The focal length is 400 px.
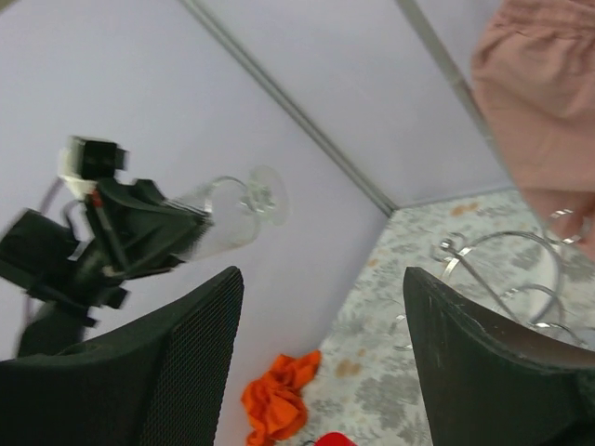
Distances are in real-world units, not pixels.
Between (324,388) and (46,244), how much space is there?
640mm

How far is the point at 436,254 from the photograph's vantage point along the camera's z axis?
88.3 centimetres

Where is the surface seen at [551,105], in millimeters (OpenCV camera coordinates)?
(307, -142, 464)

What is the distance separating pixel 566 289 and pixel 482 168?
352 millimetres

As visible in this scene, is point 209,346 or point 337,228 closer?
point 209,346

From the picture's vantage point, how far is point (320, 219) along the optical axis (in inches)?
42.24

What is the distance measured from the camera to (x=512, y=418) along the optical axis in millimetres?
61

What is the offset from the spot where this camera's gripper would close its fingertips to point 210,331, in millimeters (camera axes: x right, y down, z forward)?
(-33, 9, -40)

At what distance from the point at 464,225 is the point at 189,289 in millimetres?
623

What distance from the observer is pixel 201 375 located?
0.102 m

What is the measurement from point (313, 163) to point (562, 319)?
2.265 feet

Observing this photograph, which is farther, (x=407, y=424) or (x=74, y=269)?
(x=407, y=424)

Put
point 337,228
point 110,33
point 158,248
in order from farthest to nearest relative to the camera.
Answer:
point 337,228
point 110,33
point 158,248

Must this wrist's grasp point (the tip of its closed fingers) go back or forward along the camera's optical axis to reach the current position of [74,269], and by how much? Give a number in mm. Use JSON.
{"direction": "forward", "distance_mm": 277}

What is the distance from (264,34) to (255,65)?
106 millimetres

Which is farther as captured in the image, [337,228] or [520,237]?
[337,228]

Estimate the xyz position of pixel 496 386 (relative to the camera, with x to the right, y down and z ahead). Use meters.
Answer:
(0.035, 0.028, 0.067)

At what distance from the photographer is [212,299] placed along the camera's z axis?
0.111 meters

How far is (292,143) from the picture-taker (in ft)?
3.457

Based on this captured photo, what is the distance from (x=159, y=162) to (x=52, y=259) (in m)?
0.499

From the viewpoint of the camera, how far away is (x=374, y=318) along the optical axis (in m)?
0.897

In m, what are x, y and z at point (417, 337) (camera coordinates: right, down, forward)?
(0.038, 0.036, 0.124)

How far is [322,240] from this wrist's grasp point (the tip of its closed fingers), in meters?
0.922

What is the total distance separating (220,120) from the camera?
0.964 metres

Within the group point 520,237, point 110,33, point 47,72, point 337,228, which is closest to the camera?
point 520,237

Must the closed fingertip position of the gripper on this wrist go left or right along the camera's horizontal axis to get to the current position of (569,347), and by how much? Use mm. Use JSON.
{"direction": "right", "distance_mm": 43}

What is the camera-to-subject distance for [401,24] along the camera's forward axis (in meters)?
0.703
